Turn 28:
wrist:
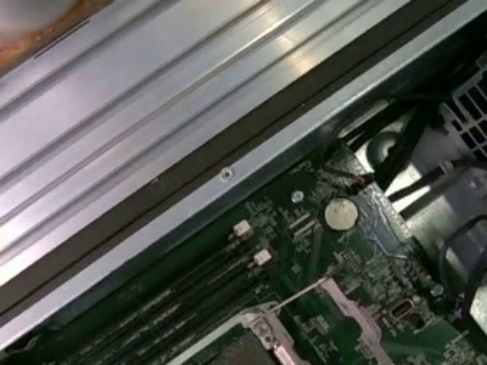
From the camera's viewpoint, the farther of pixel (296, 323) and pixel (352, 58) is pixel (296, 323).
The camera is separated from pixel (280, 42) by 388 millimeters.
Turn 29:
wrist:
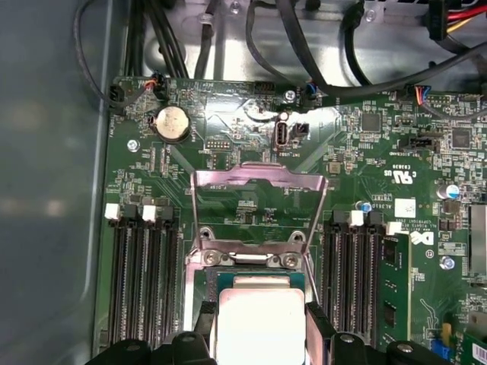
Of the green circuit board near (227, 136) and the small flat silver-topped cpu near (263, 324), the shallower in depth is the small flat silver-topped cpu.
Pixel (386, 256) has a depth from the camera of 170 millimeters.
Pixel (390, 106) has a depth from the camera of 189 millimeters.
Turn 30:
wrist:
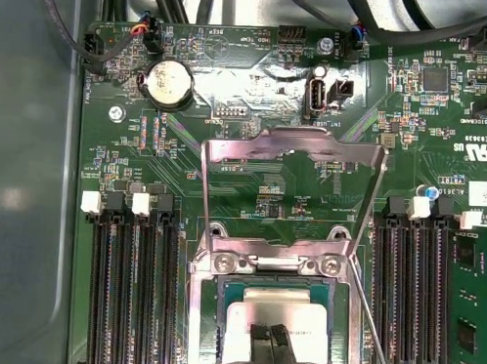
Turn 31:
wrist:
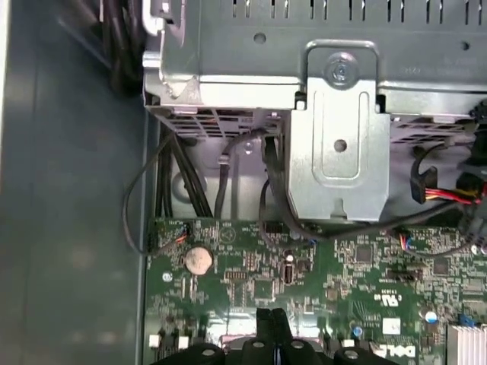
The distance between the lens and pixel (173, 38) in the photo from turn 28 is 390 millimeters.
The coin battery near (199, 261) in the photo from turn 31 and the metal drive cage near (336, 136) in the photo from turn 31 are 133 millimeters apart.
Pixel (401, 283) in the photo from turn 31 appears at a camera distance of 223 millimeters.
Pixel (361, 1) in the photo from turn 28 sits 393 millimeters from the camera.
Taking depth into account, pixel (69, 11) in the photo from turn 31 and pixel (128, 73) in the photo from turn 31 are 35 millimeters apart.
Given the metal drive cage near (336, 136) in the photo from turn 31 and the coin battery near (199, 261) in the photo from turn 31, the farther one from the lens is the coin battery.
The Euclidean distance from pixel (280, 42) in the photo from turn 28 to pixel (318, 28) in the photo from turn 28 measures 27 millimeters.
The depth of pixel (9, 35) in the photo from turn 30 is 125 millimeters.
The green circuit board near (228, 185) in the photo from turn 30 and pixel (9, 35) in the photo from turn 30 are 99 millimeters apart.
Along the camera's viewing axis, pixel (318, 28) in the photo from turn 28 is 390 millimeters out.
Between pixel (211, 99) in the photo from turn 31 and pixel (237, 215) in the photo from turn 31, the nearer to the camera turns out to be pixel (211, 99) in the photo from turn 31.
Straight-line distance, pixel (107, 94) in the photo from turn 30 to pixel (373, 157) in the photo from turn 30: 120 millimeters.
